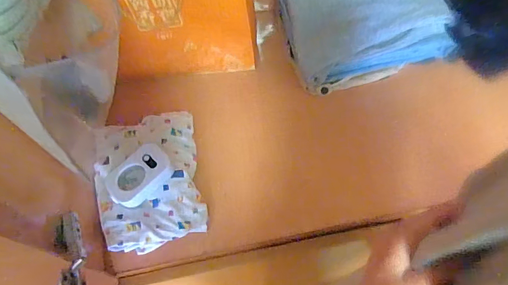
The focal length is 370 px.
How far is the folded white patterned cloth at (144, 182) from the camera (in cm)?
67.6
